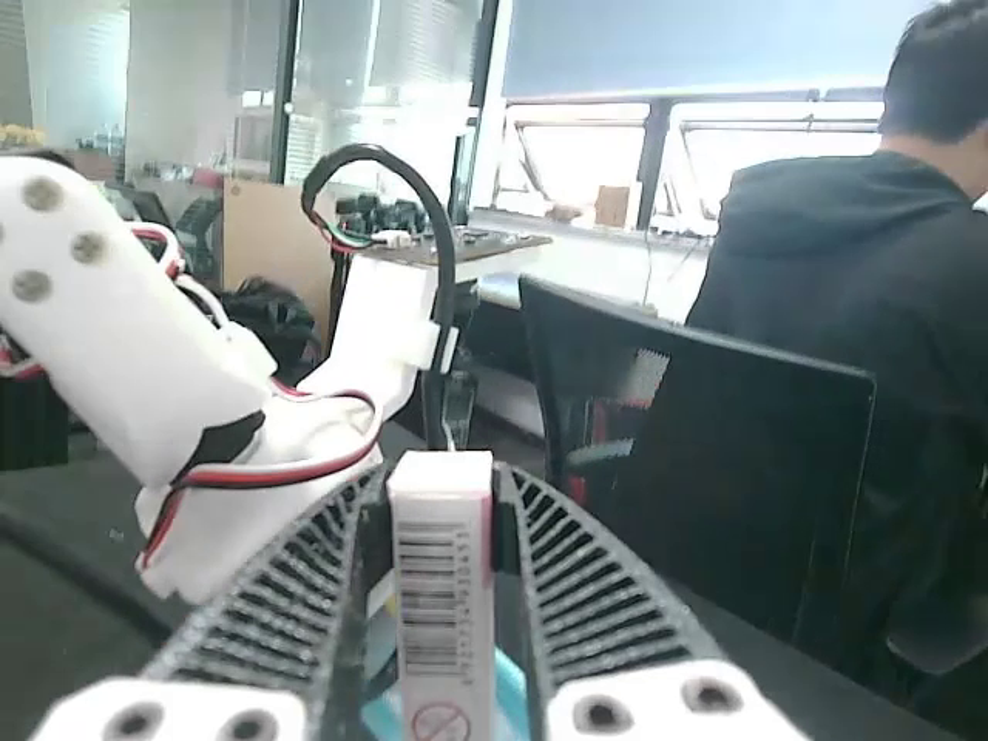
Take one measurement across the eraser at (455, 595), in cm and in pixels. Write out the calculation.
Physical span ≈ 1.8 cm
Edge pixels: (398, 596), (493, 595)
Span in the image = √((493 - 398)² + (596 - 595)²) = 95 px
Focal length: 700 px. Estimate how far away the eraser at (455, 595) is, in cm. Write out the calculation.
Distance from the camera = focal length × physical span / span in the image = 700 × 1.8 / 95 = 13.3 cm
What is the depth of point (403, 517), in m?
0.124
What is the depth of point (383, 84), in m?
3.110
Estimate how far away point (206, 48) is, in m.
2.853
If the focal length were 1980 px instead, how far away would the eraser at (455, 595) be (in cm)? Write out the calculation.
Distance from the camera = focal length × physical span / span in the image = 1980 × 1.8 / 95 = 37.5 cm
